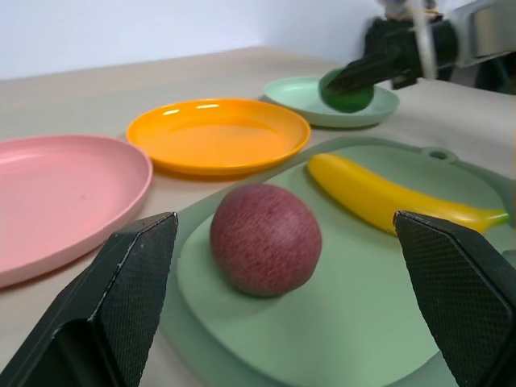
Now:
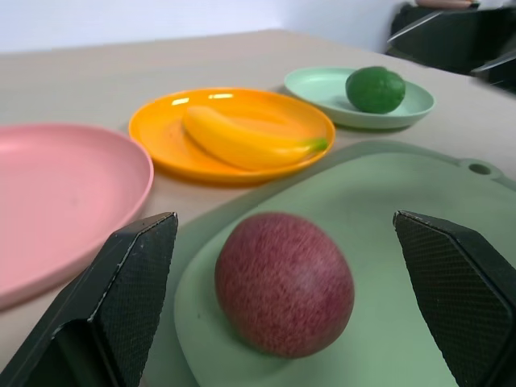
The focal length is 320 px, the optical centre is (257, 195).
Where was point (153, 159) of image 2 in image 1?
[151, 158]
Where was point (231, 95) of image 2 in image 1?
[217, 105]
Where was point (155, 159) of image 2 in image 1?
[153, 158]
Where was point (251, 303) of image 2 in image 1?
[239, 247]
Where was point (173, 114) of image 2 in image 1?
[166, 122]
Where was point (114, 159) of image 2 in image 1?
[116, 162]
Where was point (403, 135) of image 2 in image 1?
[372, 131]
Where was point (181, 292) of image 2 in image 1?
[183, 259]
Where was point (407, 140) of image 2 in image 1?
[375, 135]
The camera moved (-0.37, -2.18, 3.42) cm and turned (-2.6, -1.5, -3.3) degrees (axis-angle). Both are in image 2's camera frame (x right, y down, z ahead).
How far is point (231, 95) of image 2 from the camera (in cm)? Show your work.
In image 1: (217, 105)
Lens distortion: small
Corrected for the turn = (217, 105) rotated by (2.6, 1.5, 3.3) degrees = (231, 87)
Shift in y = 87 - 95 = -8 px, too small to triangulate
Depth by eye ~ 38.3 cm
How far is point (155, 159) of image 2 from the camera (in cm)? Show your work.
In image 1: (153, 158)
Lens distortion: small
Corrected for the turn = (153, 158) rotated by (2.6, 1.5, 3.3) degrees = (164, 138)
Shift in y = 138 - 159 = -21 px
Pixels from centre = 138 - 195 = -57 px
Depth = (focal length * move down - pixels from centre * move ahead) / shift = (320 * (-2.18) - (-57) * 3.42) / (-21) = (-697.6 - (-194.94)) / (-21) = -502.66 / (-21) = 23.9 cm
